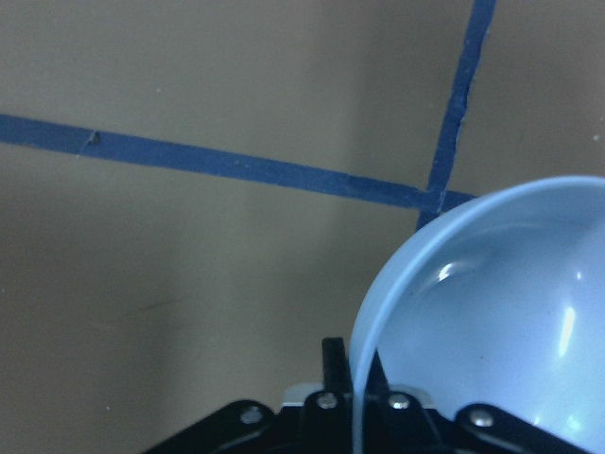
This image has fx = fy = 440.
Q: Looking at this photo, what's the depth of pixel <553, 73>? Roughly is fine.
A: The depth of pixel <553, 73> is 0.19 m.
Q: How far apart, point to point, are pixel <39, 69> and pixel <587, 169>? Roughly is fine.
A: Between pixel <39, 69> and pixel <587, 169>, the distance is 0.24 m.
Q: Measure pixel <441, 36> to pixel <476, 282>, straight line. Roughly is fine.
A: Measured in 3D, the distance from pixel <441, 36> to pixel <476, 282> is 0.10 m.
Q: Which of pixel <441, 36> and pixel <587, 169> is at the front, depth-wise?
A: When pixel <441, 36> and pixel <587, 169> are compared by distance to the camera, the closer is pixel <441, 36>.
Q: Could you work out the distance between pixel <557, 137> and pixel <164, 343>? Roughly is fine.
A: The straight-line distance between pixel <557, 137> and pixel <164, 343> is 0.20 m.
